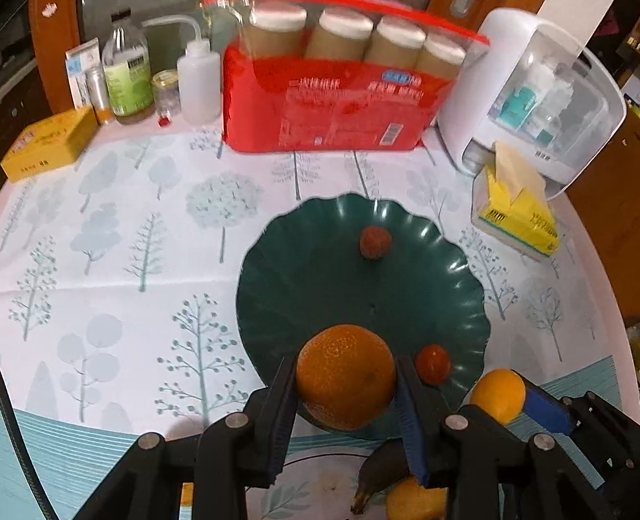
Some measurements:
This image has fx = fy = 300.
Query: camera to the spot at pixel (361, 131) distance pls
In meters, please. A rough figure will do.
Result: 0.36 meters.
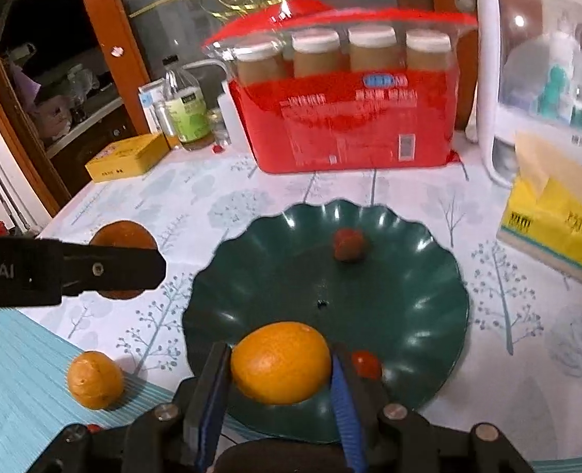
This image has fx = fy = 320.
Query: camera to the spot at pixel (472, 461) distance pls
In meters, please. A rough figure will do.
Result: 0.05 meters.
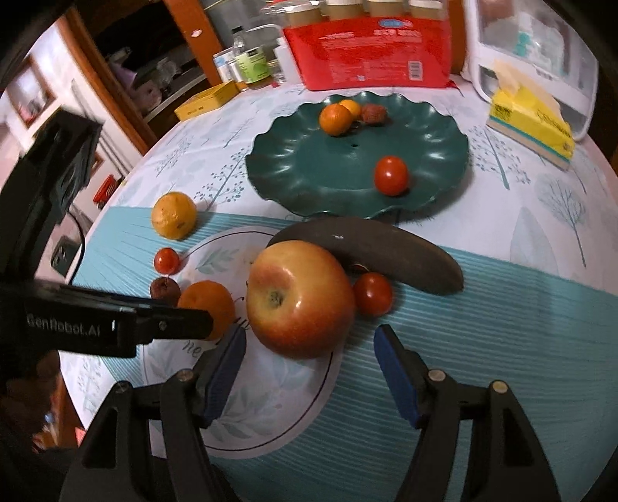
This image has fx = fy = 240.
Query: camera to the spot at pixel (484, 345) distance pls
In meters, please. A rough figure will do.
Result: 0.12 meters.
